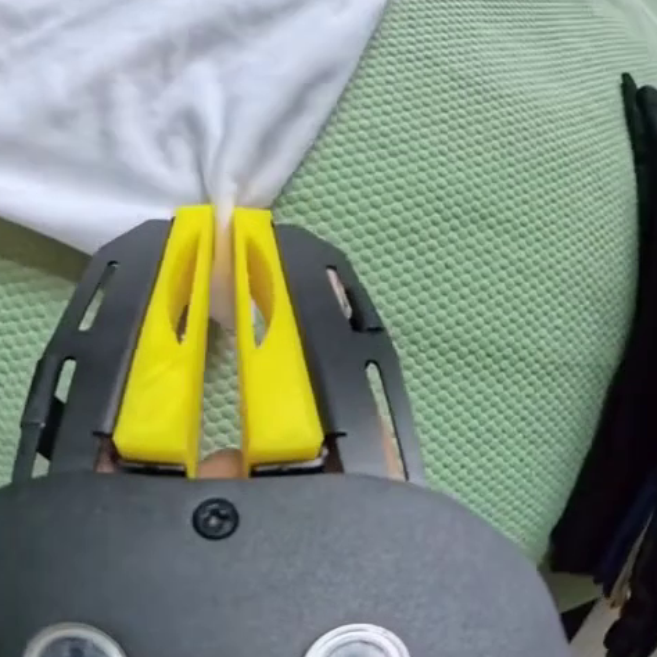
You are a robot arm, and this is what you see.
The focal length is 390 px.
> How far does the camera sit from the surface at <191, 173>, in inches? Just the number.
6.5
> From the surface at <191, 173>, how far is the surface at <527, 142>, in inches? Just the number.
8.6
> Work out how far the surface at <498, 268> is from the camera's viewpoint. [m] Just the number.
0.225
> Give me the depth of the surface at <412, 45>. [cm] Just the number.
20.5
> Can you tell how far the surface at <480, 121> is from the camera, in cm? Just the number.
22.0
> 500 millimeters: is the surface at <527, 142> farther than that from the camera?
Nope
